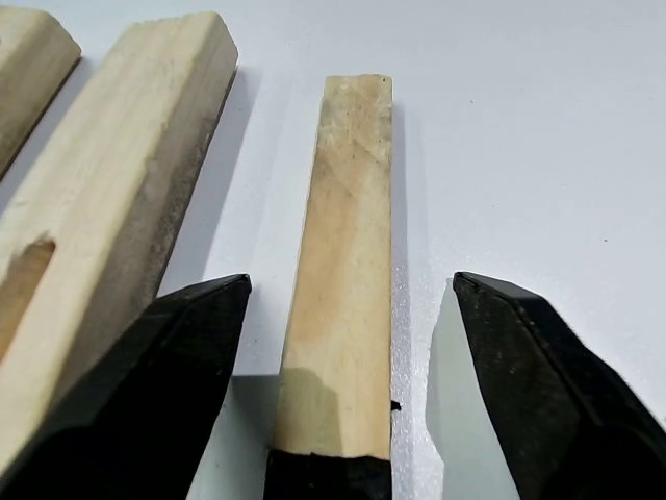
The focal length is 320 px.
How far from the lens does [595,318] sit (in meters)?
0.092

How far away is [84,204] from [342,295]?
74mm

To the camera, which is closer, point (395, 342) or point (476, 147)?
point (395, 342)

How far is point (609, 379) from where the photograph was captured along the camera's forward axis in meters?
0.057

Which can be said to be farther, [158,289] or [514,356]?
[158,289]

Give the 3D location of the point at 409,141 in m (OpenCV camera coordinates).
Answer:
(0.025, -0.048, 0.122)

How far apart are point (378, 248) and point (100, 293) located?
71mm

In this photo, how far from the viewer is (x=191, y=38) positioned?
0.115m

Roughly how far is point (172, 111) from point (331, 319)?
8.3 cm

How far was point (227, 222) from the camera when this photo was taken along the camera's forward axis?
0.109 meters

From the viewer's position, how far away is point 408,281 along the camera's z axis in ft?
0.325

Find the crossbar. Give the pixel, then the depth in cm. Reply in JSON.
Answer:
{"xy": [346, 261], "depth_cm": 9.0}

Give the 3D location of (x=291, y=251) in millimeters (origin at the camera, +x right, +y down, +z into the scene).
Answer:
(-17, -5, 104)

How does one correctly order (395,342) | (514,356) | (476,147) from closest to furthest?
1. (514,356)
2. (395,342)
3. (476,147)

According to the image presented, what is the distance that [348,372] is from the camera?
76 mm

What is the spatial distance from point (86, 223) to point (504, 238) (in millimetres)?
122

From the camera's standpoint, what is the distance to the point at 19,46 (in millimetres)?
110

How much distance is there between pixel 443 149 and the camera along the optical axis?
0.121 metres
